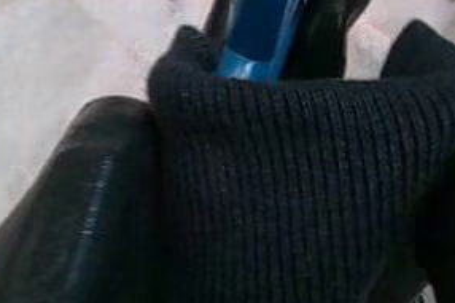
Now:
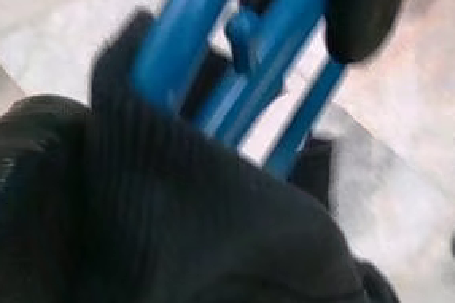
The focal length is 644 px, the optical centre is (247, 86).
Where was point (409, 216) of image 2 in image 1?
hidden
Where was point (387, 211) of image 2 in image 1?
hidden
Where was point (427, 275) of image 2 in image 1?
out of view
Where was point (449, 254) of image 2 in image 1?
hidden
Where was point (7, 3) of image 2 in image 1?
out of view
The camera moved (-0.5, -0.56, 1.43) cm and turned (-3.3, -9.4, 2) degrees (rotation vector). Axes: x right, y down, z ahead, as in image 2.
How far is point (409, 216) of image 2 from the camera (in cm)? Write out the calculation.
In image 1: hidden, so can't triangulate
Depth by eye ≈ 82.8 cm
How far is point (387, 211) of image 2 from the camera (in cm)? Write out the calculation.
In image 1: hidden, so can't triangulate
Depth by eye ≈ 83.5 cm
